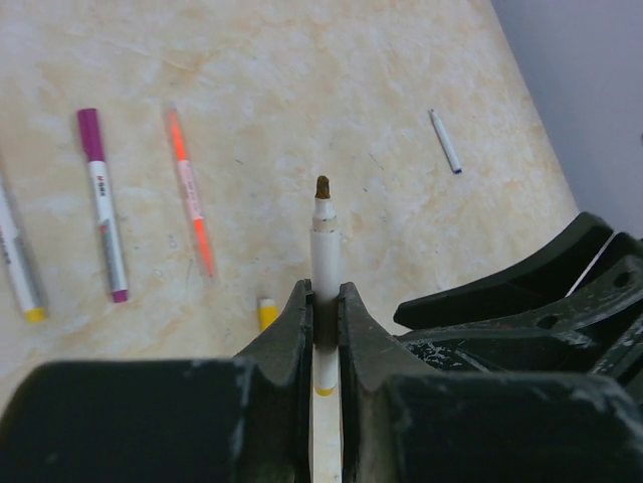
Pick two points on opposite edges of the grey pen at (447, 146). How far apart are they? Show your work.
Physical span ~ 8.6 cm
Edges: (432, 109), (458, 173)
Span in the image = sqrt((458 - 432)**2 + (173 - 109)**2) = 69 px
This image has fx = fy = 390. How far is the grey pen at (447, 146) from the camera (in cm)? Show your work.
Depth = focal length * physical span / span in the image = 390 * 8.6 / 69 = 48.6 cm
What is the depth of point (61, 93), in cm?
27.9
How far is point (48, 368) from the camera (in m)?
0.036
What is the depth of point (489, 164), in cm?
52.4
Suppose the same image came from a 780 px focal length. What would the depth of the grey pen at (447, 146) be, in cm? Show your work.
Depth = focal length * physical span / span in the image = 780 * 8.6 / 69 = 97.2 cm
